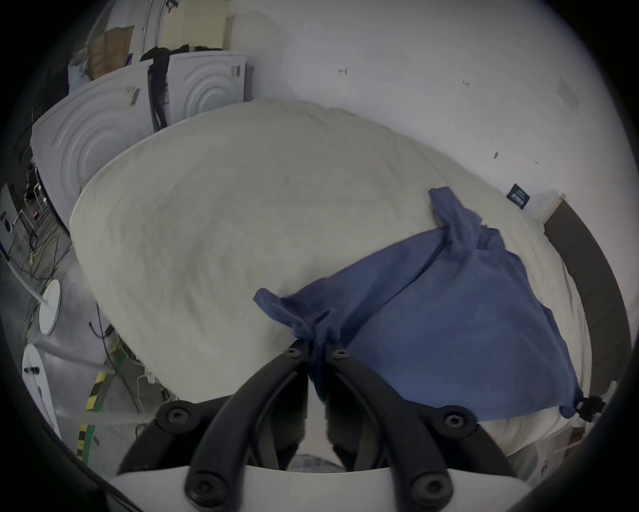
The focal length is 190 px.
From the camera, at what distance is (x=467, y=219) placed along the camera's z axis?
29.3 cm

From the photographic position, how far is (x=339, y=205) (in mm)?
261

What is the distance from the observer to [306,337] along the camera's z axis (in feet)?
0.35

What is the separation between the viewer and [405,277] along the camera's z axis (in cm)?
20.3

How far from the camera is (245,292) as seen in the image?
0.16 metres

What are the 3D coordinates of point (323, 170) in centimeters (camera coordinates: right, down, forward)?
(0.8, -15.4, 31.6)

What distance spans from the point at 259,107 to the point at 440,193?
766mm

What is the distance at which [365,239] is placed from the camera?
230 mm

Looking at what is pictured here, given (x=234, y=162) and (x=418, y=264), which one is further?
(x=234, y=162)

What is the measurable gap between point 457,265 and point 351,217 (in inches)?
6.54

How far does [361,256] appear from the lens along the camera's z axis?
8.38 inches

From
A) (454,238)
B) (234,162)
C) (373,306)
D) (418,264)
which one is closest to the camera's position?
(373,306)

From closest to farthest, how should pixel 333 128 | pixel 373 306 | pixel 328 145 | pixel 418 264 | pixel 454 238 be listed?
pixel 373 306 < pixel 418 264 < pixel 454 238 < pixel 328 145 < pixel 333 128

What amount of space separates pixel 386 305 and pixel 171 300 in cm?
21.2

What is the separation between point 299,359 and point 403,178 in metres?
0.41

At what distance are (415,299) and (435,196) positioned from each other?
0.26 meters

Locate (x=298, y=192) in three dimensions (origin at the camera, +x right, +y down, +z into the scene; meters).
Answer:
(-0.030, -0.093, 0.264)

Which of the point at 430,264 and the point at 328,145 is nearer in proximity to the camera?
the point at 430,264

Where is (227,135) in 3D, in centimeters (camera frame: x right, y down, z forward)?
(-23.4, -30.8, 37.8)

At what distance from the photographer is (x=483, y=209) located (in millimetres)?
411

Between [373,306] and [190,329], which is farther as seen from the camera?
[373,306]

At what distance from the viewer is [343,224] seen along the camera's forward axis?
0.24m

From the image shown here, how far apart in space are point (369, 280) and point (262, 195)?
18.1 centimetres
